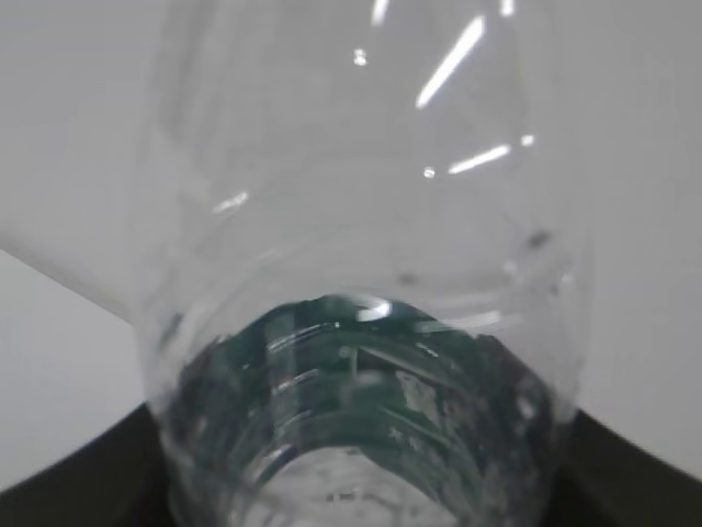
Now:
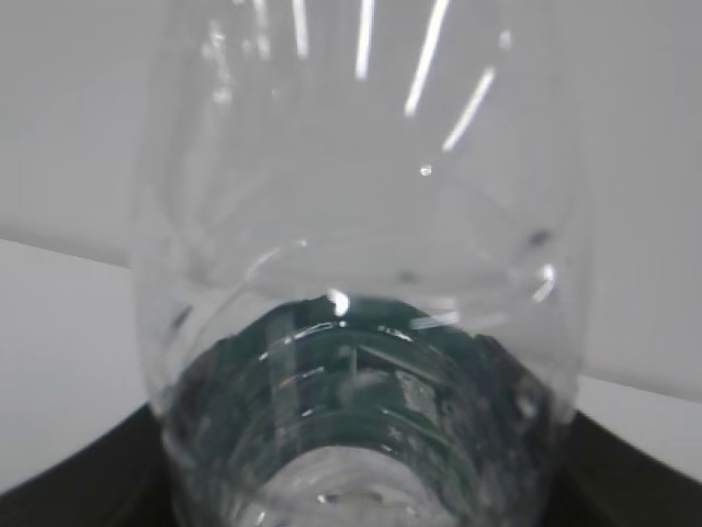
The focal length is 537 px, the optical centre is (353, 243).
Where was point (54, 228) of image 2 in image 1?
[54, 253]
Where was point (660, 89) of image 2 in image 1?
[641, 293]
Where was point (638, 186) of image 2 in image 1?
[605, 371]
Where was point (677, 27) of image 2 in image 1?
[665, 247]
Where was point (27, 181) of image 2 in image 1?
[47, 204]
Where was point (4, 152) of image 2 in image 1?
[36, 172]
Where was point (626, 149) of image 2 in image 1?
[601, 336]
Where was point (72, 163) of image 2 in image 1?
[97, 200]
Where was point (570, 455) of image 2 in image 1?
on the gripper
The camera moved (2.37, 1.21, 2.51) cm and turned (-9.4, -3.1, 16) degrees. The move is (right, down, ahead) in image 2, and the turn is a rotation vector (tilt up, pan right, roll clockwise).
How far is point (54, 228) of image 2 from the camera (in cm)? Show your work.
Match in image 1: (54, 253)
Lens distortion: small
With the camera's turn undone = (54, 253) rotated by (9.4, 3.1, -16) degrees = (93, 243)
Shift in x = 93 - 54 = 39 px
Pixels from centre = 93 - 353 = -260 px
Depth = (focal length × move right - pixels from centre × move ahead) / shift = (537 × 2.37 - (-260) × 2.51) / 39 = (1272.69 - (-652.6)) / 39 = 1925.29 / 39 = 49.4 cm
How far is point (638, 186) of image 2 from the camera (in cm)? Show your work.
Match in image 1: (605, 371)
Lens distortion: small
With the camera's turn undone = (605, 371) rotated by (9.4, 3.1, -16) degrees = (651, 205)
Shift in y = 205 - 186 = 19 px
Pixels from centre = 205 - 243 = -38 px
Depth = (focal length × move down - pixels from centre × move ahead) / shift = (537 × 1.21 - (-38) × 2.51) / 19 = (649.77 - (-95.38)) / 19 = 745.15 / 19 = 39.2 cm
